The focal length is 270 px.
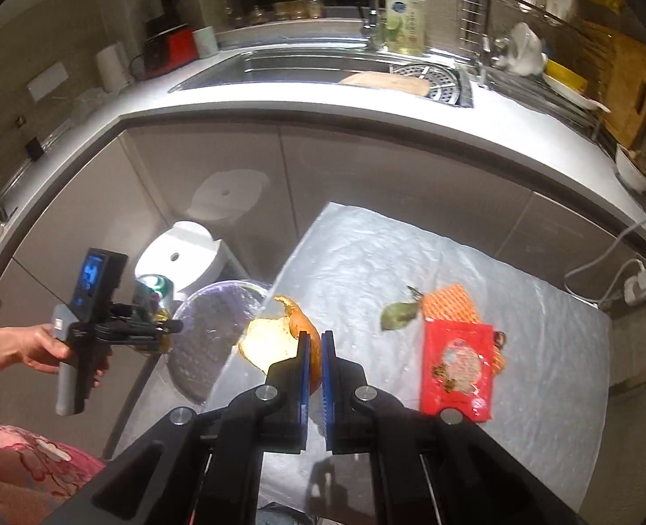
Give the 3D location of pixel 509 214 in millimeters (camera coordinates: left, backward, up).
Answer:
(-319, -384, 83)

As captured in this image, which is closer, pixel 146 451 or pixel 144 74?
pixel 146 451

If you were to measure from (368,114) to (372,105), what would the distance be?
0.057 feet

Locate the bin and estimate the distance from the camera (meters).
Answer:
(213, 334), 0.610 meters

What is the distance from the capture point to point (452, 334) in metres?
0.291

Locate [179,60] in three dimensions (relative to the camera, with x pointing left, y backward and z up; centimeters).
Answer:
(55.8, -75.0, 81.0)

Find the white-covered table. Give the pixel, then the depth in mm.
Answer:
(537, 378), 260 mm

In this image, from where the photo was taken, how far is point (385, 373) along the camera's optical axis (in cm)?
29.1

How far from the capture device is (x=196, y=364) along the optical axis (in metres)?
0.542

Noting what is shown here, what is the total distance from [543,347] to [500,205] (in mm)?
236

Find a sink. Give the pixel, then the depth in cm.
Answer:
(315,72), 74.0 cm

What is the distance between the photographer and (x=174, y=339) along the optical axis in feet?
1.629

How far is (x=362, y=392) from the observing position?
0.077 metres

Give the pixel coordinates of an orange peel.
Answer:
[294, 332]

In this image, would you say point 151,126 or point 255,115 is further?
point 151,126

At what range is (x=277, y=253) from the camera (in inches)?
32.06

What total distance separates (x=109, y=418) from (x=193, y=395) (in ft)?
2.622

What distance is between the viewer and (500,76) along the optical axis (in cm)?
41.9

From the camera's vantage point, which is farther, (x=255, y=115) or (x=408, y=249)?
(x=255, y=115)

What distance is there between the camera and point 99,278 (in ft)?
0.733

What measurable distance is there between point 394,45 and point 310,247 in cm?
69.3

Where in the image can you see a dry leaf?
(397,316)

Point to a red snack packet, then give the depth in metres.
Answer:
(457, 370), 0.266 metres
